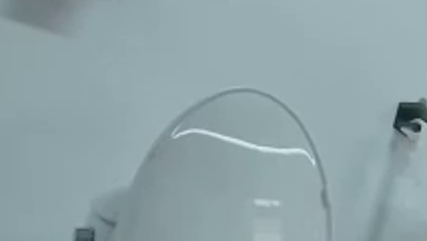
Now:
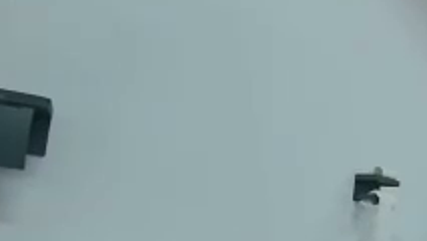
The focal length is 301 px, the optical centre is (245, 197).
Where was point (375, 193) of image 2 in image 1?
[417, 122]
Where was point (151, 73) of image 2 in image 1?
out of view
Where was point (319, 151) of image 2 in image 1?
[372, 67]
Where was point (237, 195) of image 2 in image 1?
[294, 79]
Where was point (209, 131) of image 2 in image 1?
[279, 8]
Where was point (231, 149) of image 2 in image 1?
[296, 32]
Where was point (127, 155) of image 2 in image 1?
[200, 4]
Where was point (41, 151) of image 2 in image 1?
out of view
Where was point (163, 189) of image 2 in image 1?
[227, 48]
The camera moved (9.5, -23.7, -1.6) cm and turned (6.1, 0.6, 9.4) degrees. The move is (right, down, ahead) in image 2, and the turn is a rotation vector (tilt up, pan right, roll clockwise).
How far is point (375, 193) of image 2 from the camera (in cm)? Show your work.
Same point in image 1: (417, 122)
Lens distortion: too large to triangulate
Estimated depth: about 100.1 cm
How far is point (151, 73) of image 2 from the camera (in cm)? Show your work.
Same point in image 1: out of view, so can't triangulate
Estimated depth: about 65.5 cm
